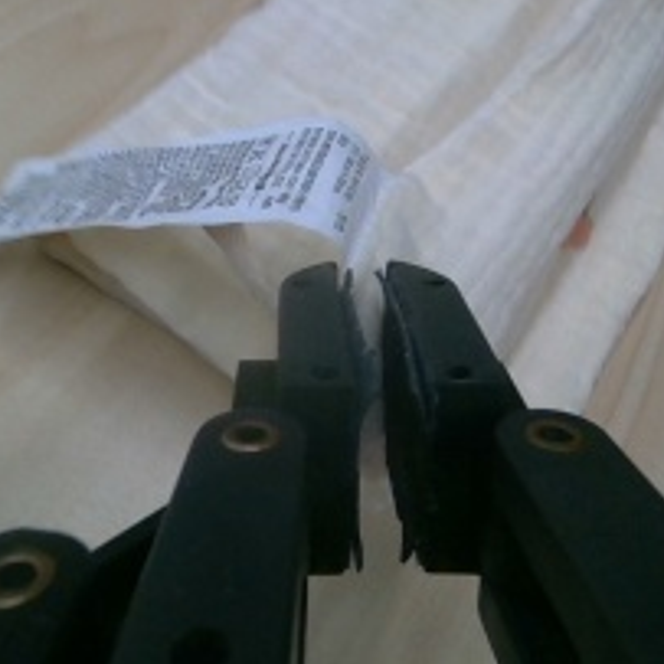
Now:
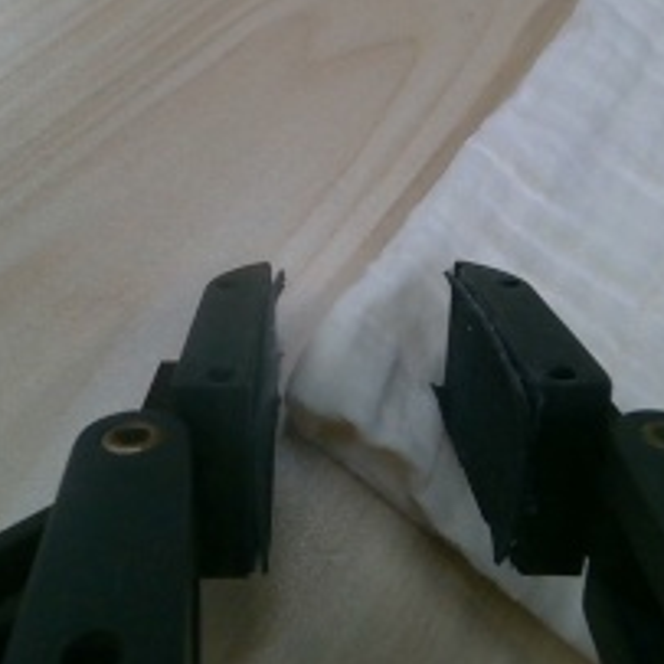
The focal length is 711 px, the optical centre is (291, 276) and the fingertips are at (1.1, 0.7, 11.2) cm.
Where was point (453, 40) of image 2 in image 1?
[192, 30]
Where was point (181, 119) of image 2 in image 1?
out of view
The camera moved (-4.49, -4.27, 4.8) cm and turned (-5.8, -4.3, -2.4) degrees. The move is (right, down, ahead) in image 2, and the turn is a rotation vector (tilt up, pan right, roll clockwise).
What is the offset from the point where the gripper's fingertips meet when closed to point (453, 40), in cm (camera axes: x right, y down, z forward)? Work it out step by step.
Same point in image 1: (192, 30)
Lens distortion: small
With the camera's turn undone = (192, 30) rotated by (5.8, 4.3, 2.4) degrees = (255, -55)
Disparity in x = 255 - 453 = -198 px
Pixels from centre = 255 - 291 = -36 px
Depth = (focal length * move right - pixels from centre * move ahead) / disparity = (711 * (-4.49) - (-36) * 4.8) / (-198) = (-3192.39 - (-172.8)) / (-198) = -3019.59 / (-198) = 15.3 cm
Right of the camera = (x - centre x) * depth / focal length = (453 - 291) * 15.3 / 711 = 3.5 cm
Down from the camera = (y - centre y) * depth / focal length = (40 - 276) * 15.3 / 711 = -5.1 cm
From the fingertips = (right, down, depth) - fingertips = (3.5, -5.1, 15.3) - (1.1, 0.7, 11.2) = (2.4, -5.8, 4.1) cm
Between the fingers? no
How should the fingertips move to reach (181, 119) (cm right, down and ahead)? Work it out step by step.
Same point in image 1: out of view, so can't triangulate
Estimated depth: about 13.7 cm
Right of the camera = (x - centre x) * depth / focal length = (181 - 291) * 13.7 / 711 = -2.1 cm
Down from the camera = (y - centre y) * depth / focal length = (119 - 276) * 13.7 / 711 = -3.0 cm
From the fingertips = (right, down, depth) - fingertips = (-2.1, -3.0, 13.7) - (1.1, 0.7, 11.2) = (-3.2, -3.7, 2.5) cm
Between the fingers? no
